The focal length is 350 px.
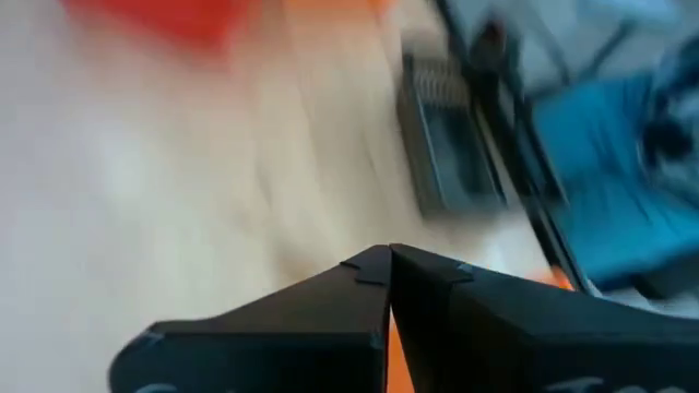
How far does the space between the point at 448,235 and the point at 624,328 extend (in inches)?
10.00

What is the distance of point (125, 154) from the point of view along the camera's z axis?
22.8 cm

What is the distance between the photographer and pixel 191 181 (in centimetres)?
23.5

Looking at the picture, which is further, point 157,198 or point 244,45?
point 244,45

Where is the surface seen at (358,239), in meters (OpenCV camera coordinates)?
(0.005, 0.029, 0.261)

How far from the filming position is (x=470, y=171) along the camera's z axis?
332mm

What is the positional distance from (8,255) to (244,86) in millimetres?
184

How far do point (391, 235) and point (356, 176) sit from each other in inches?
2.17

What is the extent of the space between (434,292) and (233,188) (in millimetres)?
202

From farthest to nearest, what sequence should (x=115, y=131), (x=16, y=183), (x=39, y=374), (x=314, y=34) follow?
(x=314, y=34)
(x=115, y=131)
(x=16, y=183)
(x=39, y=374)

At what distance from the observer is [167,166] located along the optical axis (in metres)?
0.234

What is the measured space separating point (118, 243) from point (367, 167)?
0.181 meters

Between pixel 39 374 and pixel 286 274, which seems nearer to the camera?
pixel 39 374

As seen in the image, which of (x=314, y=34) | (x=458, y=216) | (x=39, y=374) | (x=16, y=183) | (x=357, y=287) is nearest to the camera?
(x=357, y=287)

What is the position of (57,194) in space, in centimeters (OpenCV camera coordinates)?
(-17.2, -0.3, 20.3)

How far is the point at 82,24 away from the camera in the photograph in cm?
25.8

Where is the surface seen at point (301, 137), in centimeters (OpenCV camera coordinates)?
(-4.1, -5.1, 28.4)

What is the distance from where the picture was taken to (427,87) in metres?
0.344

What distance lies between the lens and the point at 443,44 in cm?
41.1

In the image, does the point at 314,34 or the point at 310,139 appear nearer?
the point at 310,139

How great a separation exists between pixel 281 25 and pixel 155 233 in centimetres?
22.5

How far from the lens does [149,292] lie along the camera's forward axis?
0.650 ft

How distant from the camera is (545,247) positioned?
316 millimetres
